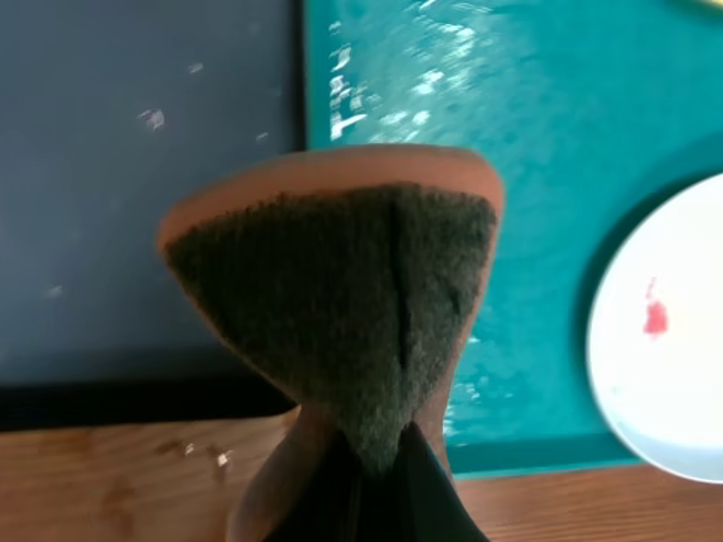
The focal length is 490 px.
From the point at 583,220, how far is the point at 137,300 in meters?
0.243

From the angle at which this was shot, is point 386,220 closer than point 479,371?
Yes

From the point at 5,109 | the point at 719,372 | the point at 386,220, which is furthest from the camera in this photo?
the point at 719,372

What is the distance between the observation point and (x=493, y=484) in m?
0.308

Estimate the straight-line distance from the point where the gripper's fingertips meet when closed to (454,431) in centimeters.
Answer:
21.3

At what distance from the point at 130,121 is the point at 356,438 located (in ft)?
0.701

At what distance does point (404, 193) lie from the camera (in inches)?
3.00

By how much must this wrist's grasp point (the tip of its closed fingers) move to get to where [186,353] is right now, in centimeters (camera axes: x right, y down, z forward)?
(-9.5, 1.0, 16.7)

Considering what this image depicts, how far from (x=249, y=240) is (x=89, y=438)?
0.835ft

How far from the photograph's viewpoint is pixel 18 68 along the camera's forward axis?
226mm

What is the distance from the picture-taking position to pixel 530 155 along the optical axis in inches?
10.19

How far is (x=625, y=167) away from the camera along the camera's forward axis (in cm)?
26.5

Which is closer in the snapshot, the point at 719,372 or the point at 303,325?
the point at 303,325

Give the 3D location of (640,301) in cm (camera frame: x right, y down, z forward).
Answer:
(16.4, 1.8, 28.0)

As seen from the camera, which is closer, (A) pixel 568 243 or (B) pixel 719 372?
(A) pixel 568 243

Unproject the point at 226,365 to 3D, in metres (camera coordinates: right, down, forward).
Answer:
(-0.073, 0.051, 0.266)

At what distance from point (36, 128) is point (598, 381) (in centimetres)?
32.7

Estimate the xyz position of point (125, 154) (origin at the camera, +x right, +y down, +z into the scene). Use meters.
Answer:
(-0.114, -0.056, 0.239)

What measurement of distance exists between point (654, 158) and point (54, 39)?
307mm

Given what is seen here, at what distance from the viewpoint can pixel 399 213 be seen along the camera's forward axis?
0.076 meters

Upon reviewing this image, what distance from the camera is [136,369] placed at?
0.262 metres

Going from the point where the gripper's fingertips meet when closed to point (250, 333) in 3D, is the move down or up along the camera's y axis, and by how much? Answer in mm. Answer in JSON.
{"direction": "up", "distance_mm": 23}

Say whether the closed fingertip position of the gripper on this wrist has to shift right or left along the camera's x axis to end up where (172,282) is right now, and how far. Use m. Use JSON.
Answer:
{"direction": "left", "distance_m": 0.099}

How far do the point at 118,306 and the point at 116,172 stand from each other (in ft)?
0.222

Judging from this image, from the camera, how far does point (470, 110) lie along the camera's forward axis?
25.1cm

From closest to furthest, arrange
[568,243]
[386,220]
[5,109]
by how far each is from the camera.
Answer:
[386,220] → [5,109] → [568,243]

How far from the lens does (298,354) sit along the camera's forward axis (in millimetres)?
81
